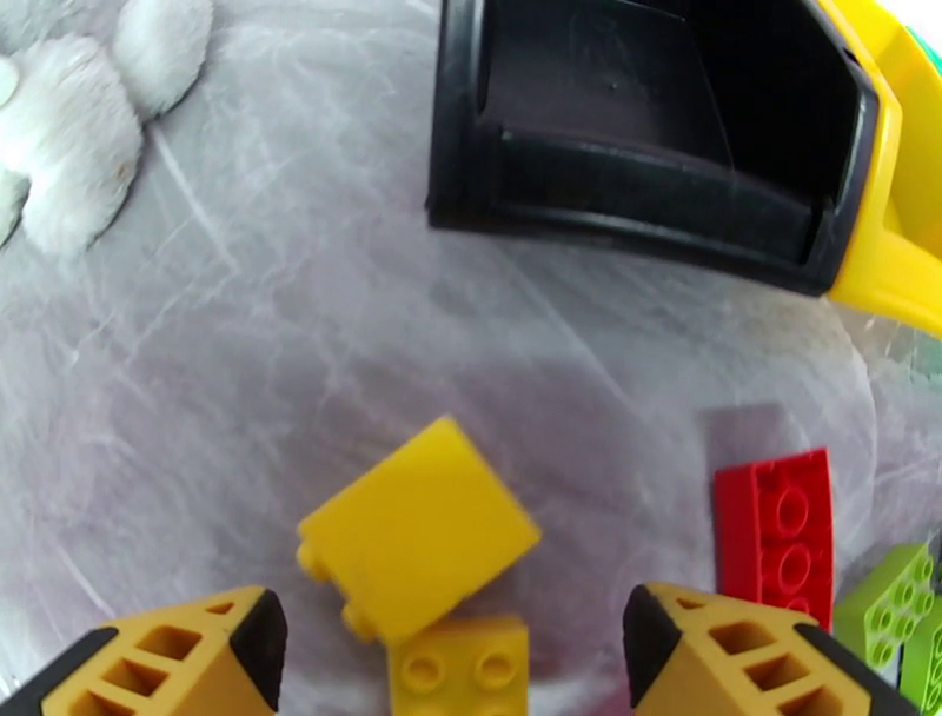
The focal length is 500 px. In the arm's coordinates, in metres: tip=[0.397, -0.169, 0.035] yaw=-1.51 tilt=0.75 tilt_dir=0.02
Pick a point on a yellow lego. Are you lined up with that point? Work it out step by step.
Yellow lego: at (465, 667)
Going straight down, the gripper lands at: (468, 611)
Offset right in the picture ≈ 0.000 m
Offset up in the picture ≈ -0.016 m
Picture right, in the arm's axes = (cos(yaw), sin(yaw)) = (cos(-1.51), sin(-1.51)) = (0.061, -0.998)
Picture up, in the arm's axes = (-sin(yaw), cos(yaw)) = (0.998, 0.061)
Move = offset right × picture right + offset up × picture up = 0.000 × (0.061, -0.998) + (-0.016) × (0.998, 0.061) = (-0.016, -0.001) m
Goal = tip + move = (0.397, -0.169) + (-0.016, -0.001) = (0.381, -0.170) m
Distance to move = √((-0.016)² + (-0.001)²) = 0.016 m
Lined up (within 0.02 m)? 0.016 < 0.02, so yes
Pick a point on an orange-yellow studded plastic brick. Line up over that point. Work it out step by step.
Orange-yellow studded plastic brick: at (426, 528)
Going straight down, the gripper lands at: (468, 611)
Offset right in the picture ≈ -0.009 m
Offset up in the picture ≈ 0.018 m
Picture right, in the arm's axes = (cos(yaw), sin(yaw)) = (cos(-1.51), sin(-1.51)) = (0.061, -0.998)
Picture up, in the arm's axes = (-sin(yaw), cos(yaw)) = (0.998, 0.061)
Move = offset right × picture right + offset up × picture up = -0.009 × (0.061, -0.998) + 0.018 × (0.998, 0.061) = (0.017, 0.010) m
Goal = tip + move = (0.397, -0.169) + (0.017, 0.010) = (0.414, -0.159) m
Distance to move = √(0.017² + 0.010²) = 0.01972 m
Lined up already (within 0.02 m)? 0.01972 < 0.02, so yes
